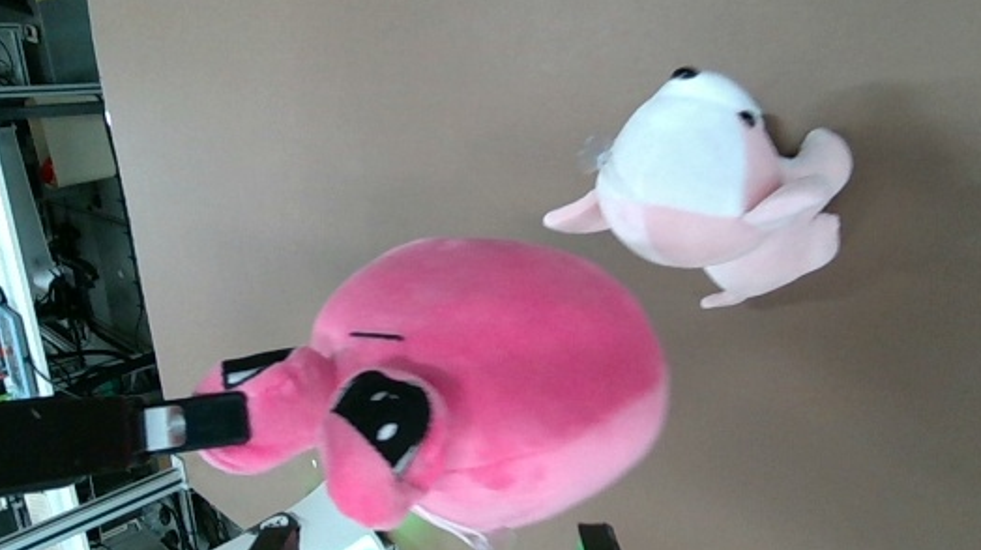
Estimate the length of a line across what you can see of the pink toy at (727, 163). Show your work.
True size ≈ 9.9 cm
Opposite edges: (674, 266), (757, 107)
Size in pixels = √((757 − 674)² + (266 − 107)²) = 179 px
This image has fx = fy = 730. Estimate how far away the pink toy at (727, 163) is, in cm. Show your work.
Depth = focal length × true size ÷ size in pixels = 730 × 9.9 ÷ 179 = 40.4 cm
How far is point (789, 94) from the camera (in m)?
0.496
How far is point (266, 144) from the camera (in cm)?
99.0
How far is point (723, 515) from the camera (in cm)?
61.5
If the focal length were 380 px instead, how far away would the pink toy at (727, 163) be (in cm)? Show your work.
Depth = focal length × true size ÷ size in pixels = 380 × 9.9 ÷ 179 = 21.0 cm
